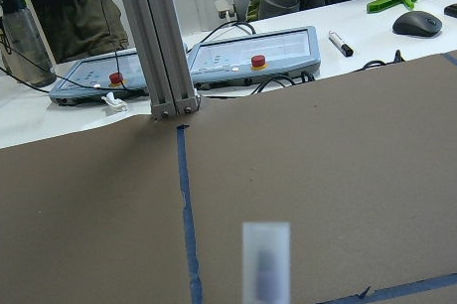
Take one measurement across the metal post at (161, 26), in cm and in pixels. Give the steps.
Real size ≈ 6.1 cm
Opposite edges: (132, 35), (178, 22)
Size in pixels = √((178 − 132)² + (35 − 22)²) = 48 px
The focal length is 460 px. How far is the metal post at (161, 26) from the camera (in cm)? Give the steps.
Depth = focal length × real size / size in pixels = 460 × 6.1 / 48 = 58.5 cm
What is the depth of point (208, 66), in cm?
100.6
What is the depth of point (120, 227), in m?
0.48
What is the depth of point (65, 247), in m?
0.47
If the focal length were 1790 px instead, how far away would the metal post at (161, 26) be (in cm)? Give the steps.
Depth = focal length × real size / size in pixels = 1790 × 6.1 / 48 = 227.5 cm
